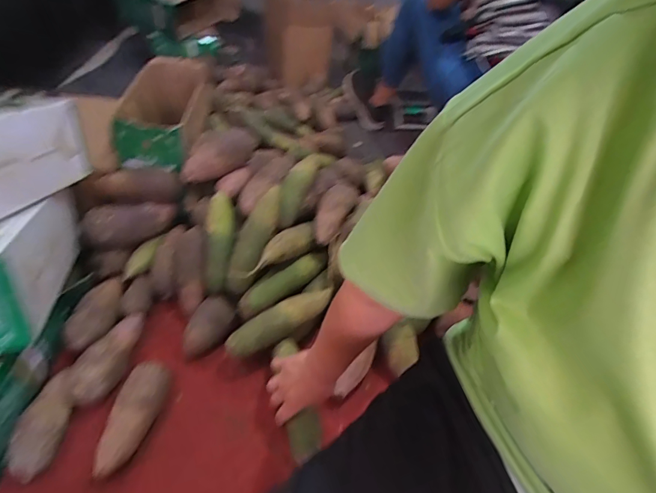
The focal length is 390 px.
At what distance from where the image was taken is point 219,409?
662 millimetres

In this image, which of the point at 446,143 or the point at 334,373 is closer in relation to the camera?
the point at 446,143

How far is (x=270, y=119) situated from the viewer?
1.264 m

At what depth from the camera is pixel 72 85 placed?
66.82 inches

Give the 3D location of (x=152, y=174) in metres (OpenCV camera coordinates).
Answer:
(-0.368, -0.150, 0.819)

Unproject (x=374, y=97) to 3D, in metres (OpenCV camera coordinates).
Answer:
(0.168, -0.539, 1.412)

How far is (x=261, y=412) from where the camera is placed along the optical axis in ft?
2.198

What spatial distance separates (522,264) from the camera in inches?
8.72

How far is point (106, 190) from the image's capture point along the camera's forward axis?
0.773m

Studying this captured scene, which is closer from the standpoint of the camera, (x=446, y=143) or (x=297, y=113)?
(x=446, y=143)

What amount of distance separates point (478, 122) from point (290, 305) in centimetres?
54.7

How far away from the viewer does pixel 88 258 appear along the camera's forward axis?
771 millimetres

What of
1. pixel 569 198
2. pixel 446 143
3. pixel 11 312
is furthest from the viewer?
pixel 11 312

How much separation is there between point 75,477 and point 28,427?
0.102 metres

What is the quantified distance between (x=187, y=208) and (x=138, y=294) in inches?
8.41

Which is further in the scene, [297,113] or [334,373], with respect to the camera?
[297,113]

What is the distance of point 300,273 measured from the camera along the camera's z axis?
29.71 inches

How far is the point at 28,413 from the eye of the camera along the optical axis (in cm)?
58.4

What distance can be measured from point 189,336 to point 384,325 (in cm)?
42.2

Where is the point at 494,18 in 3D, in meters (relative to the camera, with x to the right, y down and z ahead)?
(0.393, -0.537, 0.921)

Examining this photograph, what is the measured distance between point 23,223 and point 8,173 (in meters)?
0.081

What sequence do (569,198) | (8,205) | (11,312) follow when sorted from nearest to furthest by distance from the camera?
1. (569,198)
2. (11,312)
3. (8,205)

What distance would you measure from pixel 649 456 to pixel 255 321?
56.5 centimetres
